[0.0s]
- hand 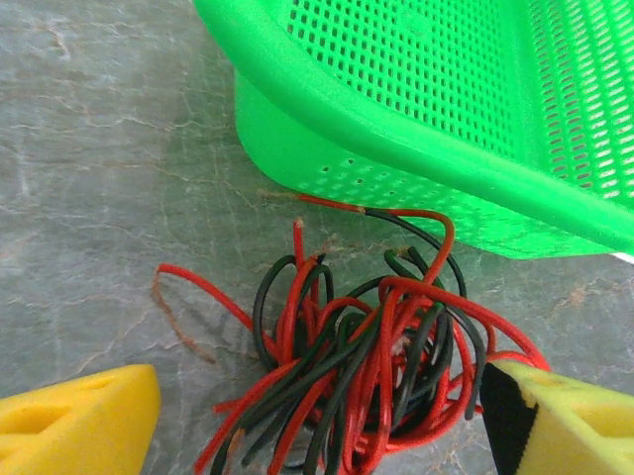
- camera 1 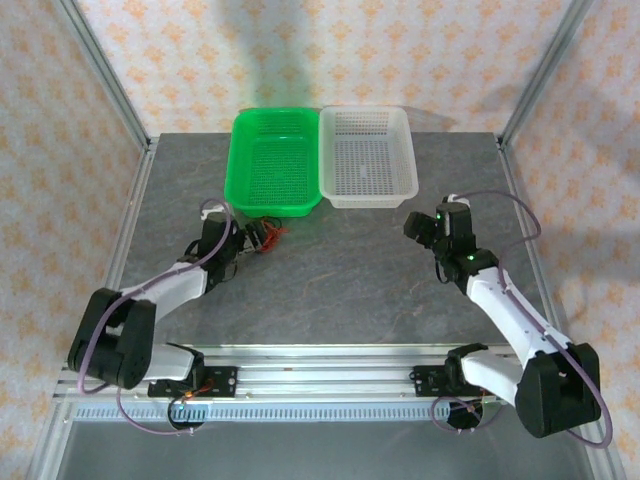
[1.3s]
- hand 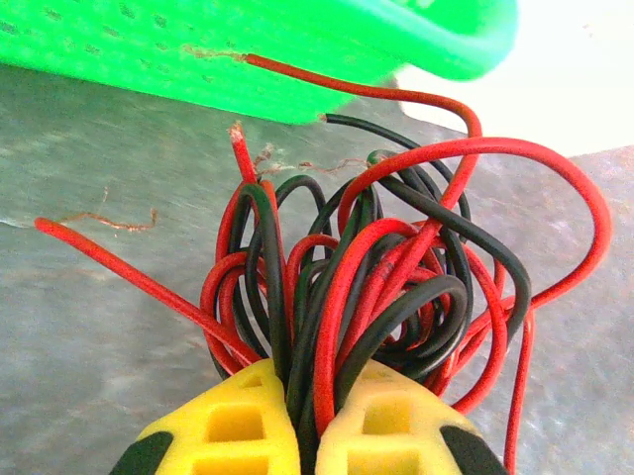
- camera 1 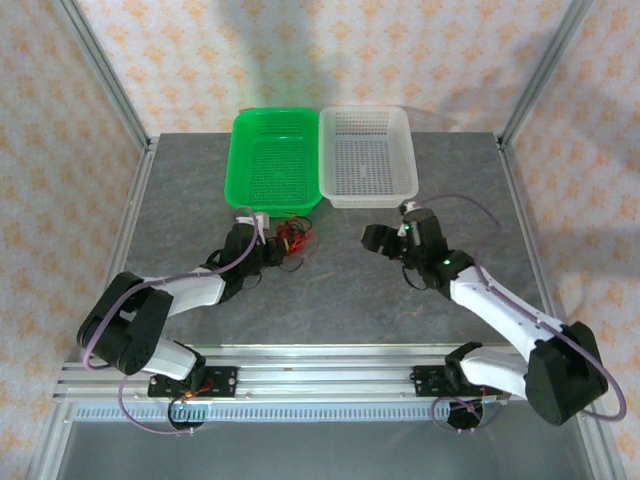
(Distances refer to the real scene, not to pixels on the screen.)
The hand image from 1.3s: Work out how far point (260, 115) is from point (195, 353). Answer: 10.9 centimetres
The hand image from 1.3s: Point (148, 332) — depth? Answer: 13.6 centimetres
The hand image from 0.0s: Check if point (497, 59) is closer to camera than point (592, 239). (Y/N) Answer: N
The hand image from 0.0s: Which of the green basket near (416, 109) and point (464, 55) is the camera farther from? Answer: Point (464, 55)
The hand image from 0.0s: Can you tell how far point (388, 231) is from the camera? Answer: 20.7 centimetres
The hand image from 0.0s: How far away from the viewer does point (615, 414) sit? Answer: 6.9 centimetres
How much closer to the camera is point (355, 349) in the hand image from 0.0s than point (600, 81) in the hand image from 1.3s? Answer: 7.6 centimetres
